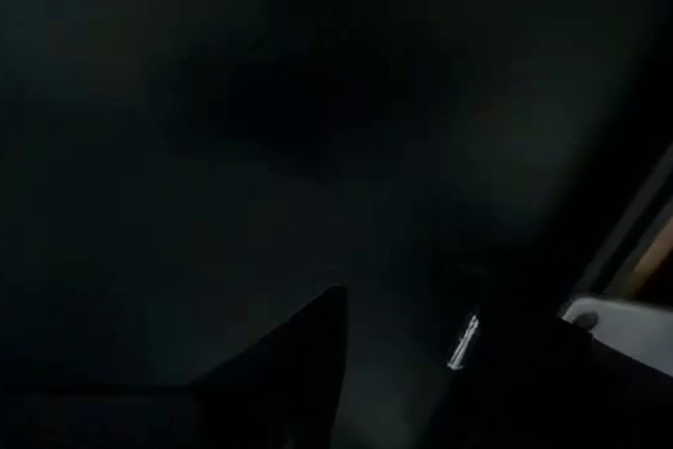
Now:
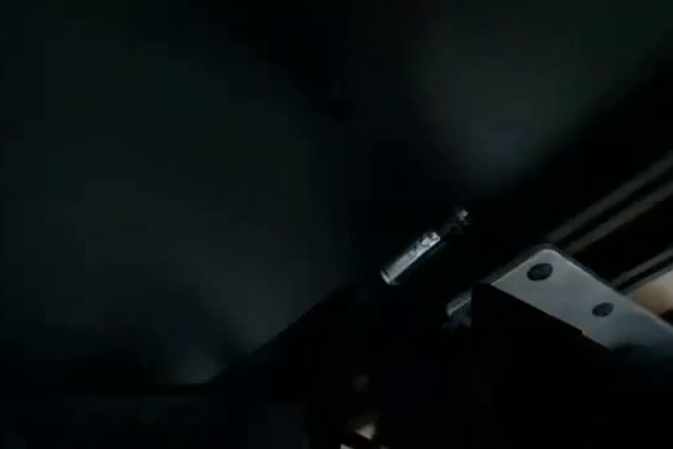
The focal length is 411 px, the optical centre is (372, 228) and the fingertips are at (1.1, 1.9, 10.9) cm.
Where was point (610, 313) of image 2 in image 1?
out of view
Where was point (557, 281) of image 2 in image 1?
[611, 325]
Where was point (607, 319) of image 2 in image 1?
out of view
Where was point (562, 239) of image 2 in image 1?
[594, 283]
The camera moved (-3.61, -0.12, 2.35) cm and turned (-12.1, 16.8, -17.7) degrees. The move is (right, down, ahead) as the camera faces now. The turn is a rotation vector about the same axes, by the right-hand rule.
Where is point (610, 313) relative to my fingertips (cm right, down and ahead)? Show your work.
In image 1: out of view, so can't triangulate
Estimated depth ≈ 18.7 cm
Right of the camera = (x - centre x) × depth / focal length = (610 - 372) × 18.7 / 411 = 10.8 cm
Down from the camera = (y - centre y) × depth / focal length = (313 - 228) × 18.7 / 411 = 3.9 cm
From the fingertips = (right, down, depth) - fingertips = (10.8, 3.9, 18.7) - (1.1, 1.9, 10.9) = (9.7, 2.0, 7.8) cm
Between the fingers? no
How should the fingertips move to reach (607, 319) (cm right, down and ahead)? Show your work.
In image 1: out of view, so can't triangulate
Estimated depth ≈ 19.0 cm
Right of the camera = (x - centre x) × depth / focal length = (607 - 372) × 19.0 / 411 = 10.9 cm
Down from the camera = (y - centre y) × depth / focal length = (319 - 228) × 19.0 / 411 = 4.2 cm
From the fingertips = (right, down, depth) - fingertips = (10.9, 4.2, 19.0) - (1.1, 1.9, 10.9) = (9.8, 2.3, 8.1) cm
Between the fingers? no
